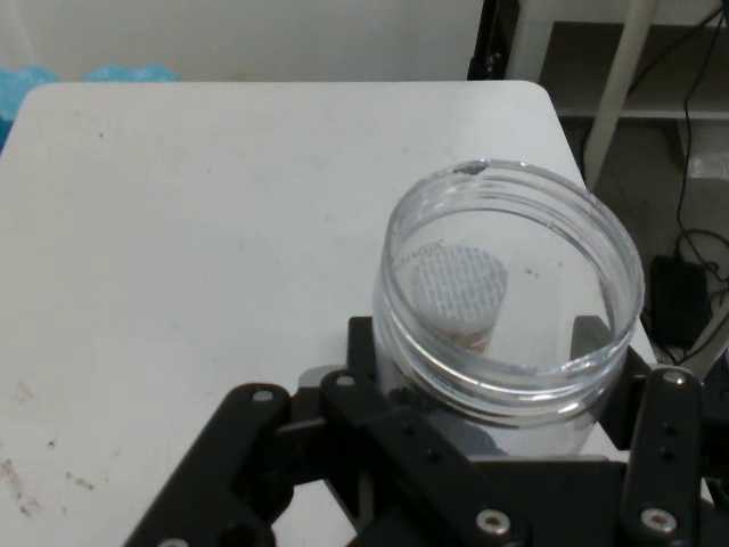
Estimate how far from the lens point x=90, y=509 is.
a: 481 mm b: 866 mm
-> a
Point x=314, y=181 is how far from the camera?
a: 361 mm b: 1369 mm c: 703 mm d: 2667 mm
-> c
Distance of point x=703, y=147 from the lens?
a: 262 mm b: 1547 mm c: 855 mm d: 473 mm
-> b
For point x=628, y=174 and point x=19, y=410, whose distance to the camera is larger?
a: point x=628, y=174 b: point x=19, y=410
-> a
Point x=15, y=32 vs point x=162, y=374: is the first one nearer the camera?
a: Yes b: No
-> b
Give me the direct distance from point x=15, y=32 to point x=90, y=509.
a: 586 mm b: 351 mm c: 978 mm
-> c
